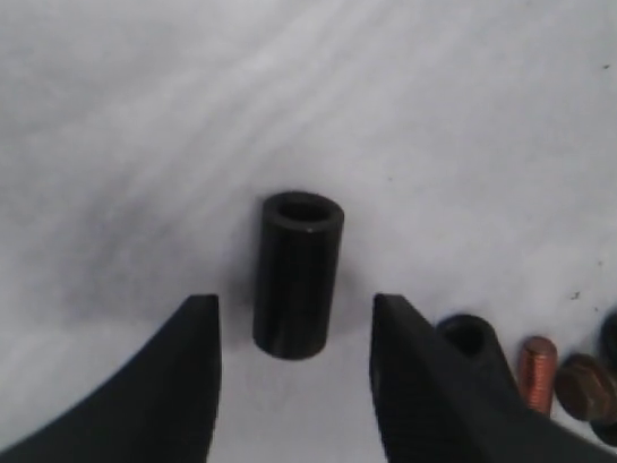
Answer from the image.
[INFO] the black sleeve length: 36 mm
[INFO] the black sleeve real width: 17 mm
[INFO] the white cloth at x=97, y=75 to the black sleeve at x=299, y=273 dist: 54 mm
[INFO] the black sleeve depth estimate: 113 mm
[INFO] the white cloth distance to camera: 103 mm
